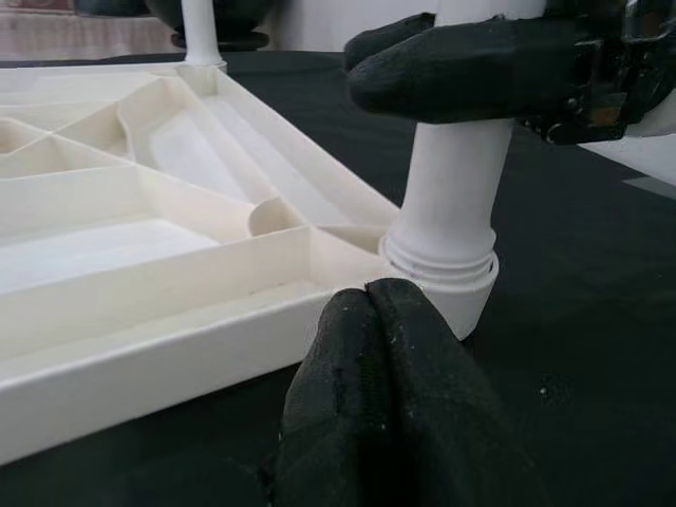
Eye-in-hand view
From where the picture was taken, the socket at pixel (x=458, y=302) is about 0.20m away.
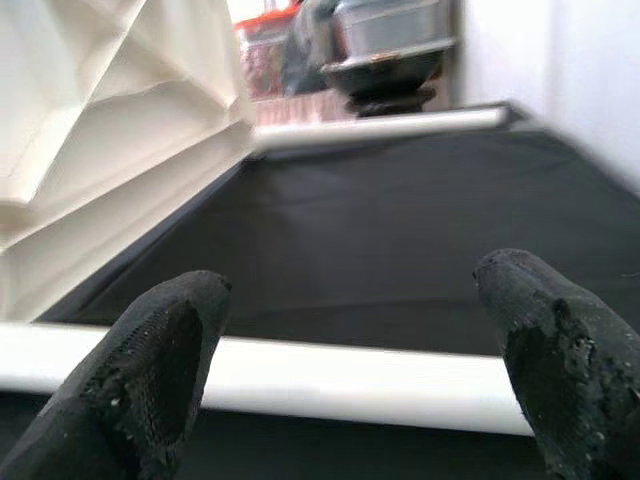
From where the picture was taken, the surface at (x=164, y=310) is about 0.07m away.
